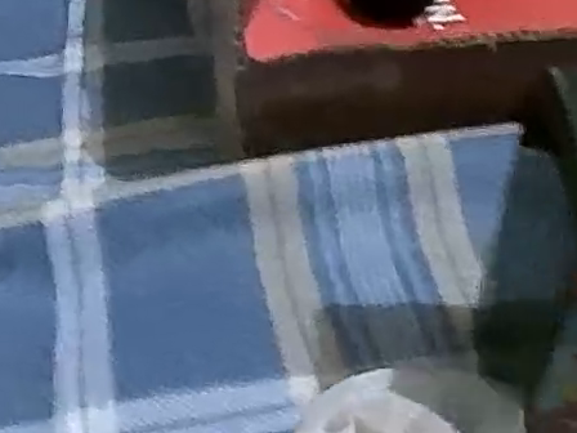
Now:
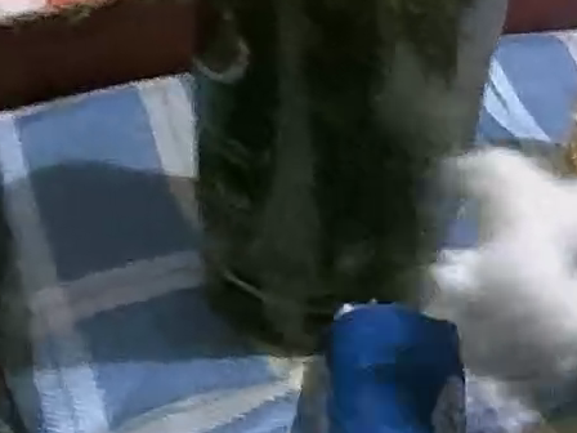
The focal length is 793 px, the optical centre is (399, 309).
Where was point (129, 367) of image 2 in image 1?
out of view
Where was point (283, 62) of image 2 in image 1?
out of view
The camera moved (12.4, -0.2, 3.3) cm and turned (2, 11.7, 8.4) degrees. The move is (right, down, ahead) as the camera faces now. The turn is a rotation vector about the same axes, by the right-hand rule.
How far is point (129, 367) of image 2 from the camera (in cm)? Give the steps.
Same point in image 1: out of view, so can't triangulate
Estimated depth ≈ 15.5 cm
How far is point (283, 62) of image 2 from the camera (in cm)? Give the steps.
Same point in image 1: out of view, so can't triangulate
Estimated depth ≈ 12.2 cm
